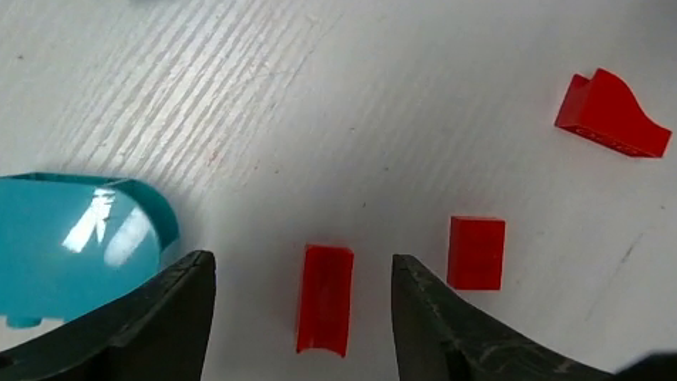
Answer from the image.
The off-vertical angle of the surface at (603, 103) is 86 deg.
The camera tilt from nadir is 8 deg.
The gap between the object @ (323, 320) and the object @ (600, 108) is 8.1 cm.
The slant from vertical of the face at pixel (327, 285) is 74 deg.
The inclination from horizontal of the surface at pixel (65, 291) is 1 deg.
